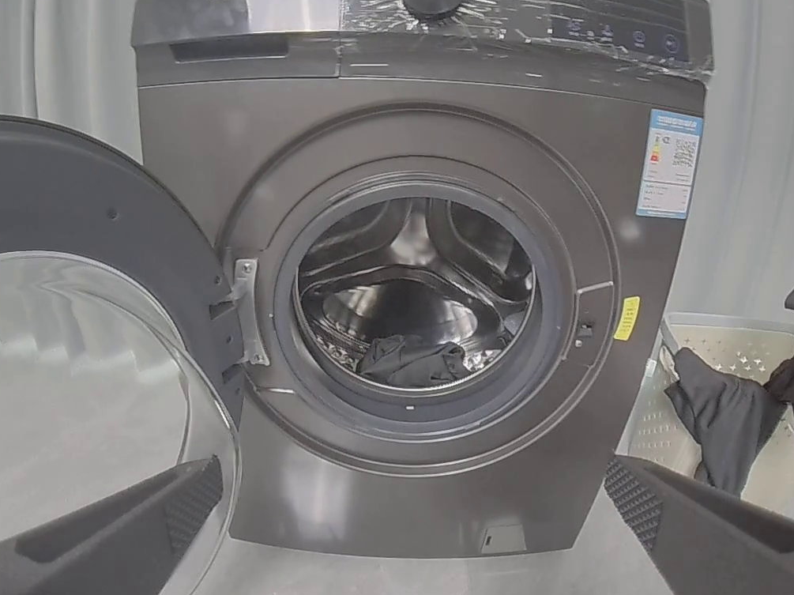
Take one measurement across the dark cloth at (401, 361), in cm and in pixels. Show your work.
Physical size ~ 16.6 cm
Edges: (359, 361), (464, 361)
Apparent size = 464 - 359 = 105 px
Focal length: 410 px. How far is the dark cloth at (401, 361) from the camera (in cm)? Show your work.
Distance from the camera = focal length * physical size / apparent size = 410 * 16.6 / 105 = 64.8 cm
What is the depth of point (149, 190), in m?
0.294
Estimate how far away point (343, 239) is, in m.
0.715
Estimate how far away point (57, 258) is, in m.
0.229
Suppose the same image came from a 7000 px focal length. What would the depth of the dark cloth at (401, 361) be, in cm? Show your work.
Distance from the camera = focal length * physical size / apparent size = 7000 * 16.6 / 105 = 1106.7 cm
